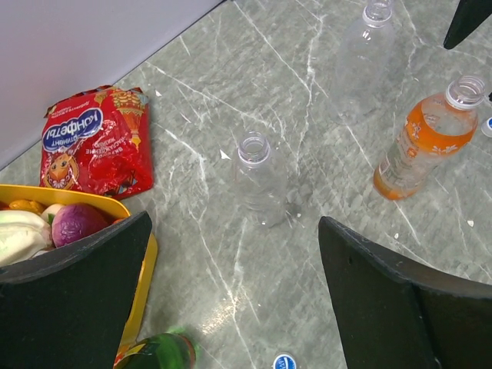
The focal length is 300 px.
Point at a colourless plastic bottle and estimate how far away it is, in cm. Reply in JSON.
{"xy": [366, 46], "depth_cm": 36.7}
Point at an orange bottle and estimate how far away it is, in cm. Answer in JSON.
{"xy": [441, 123], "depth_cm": 28.9}
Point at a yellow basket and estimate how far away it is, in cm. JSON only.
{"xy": [12, 191], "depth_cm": 41.8}
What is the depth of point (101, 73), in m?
0.59
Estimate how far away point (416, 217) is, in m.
0.44
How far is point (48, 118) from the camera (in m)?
0.57
